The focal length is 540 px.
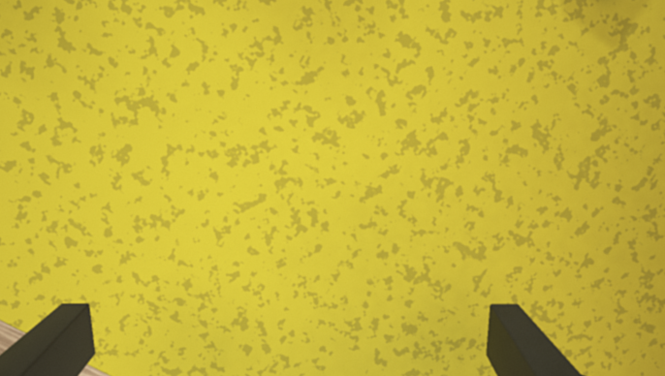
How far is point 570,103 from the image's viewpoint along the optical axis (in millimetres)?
246

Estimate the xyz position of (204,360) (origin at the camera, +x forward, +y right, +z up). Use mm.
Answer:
(263, -63, -84)

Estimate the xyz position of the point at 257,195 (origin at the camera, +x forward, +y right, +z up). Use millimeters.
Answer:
(248, -35, -3)

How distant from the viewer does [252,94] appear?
0.782ft

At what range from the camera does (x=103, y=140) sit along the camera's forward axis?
239 mm

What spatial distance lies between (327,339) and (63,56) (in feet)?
0.579

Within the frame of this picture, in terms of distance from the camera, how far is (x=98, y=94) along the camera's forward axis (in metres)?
0.235

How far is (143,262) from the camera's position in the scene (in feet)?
0.825

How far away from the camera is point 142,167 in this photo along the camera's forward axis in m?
0.243

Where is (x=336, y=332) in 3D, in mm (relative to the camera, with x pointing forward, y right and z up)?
(263, 2, -71)

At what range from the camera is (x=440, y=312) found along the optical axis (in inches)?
10.38

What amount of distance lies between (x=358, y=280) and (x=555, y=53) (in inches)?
5.35

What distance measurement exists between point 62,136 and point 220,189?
0.073 meters

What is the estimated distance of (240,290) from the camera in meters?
0.257

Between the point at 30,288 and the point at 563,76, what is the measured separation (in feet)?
0.866

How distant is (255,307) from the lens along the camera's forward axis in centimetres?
25.9
